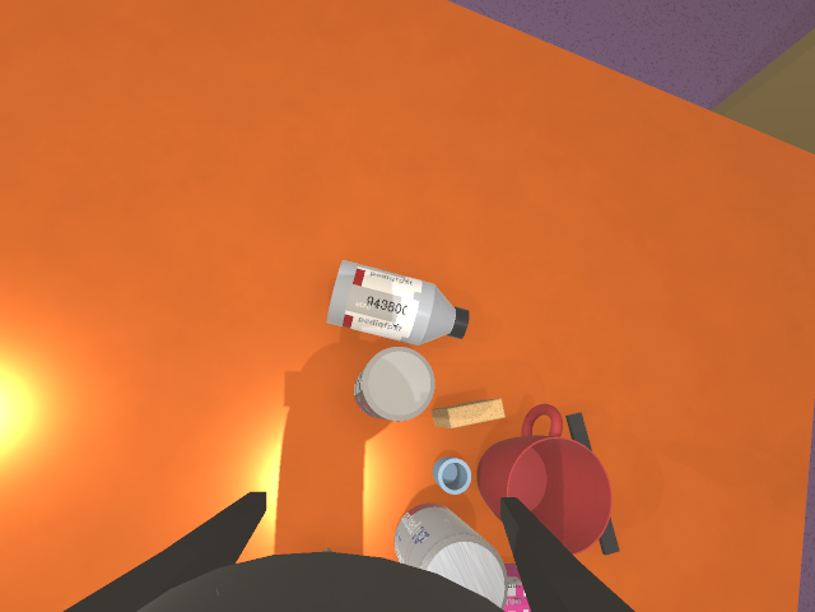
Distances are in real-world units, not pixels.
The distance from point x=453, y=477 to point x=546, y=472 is 9.5 cm.
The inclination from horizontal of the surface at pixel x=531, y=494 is 0 degrees.
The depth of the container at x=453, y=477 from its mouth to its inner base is 3.0 cm.
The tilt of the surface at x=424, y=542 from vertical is 0 degrees.
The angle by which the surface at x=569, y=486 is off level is 85 degrees.
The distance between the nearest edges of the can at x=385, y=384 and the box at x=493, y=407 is 2.8 cm.
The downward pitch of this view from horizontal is 74 degrees.
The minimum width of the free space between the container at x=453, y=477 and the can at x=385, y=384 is 5.9 cm.
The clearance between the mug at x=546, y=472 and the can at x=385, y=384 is 8.6 cm.
